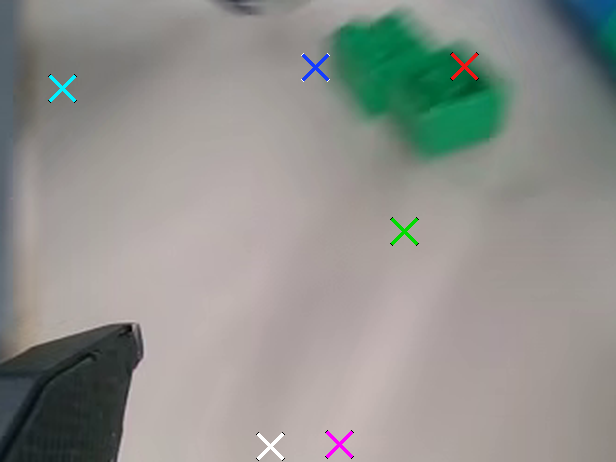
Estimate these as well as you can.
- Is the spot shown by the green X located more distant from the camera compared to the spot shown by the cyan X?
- Nope
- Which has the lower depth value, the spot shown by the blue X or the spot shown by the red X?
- The spot shown by the red X
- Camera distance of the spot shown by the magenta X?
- 17.8 cm
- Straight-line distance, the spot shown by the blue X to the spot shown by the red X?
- 7.1 cm
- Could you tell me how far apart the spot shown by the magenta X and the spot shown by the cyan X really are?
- 19.2 cm
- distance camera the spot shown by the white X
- 17.9 cm
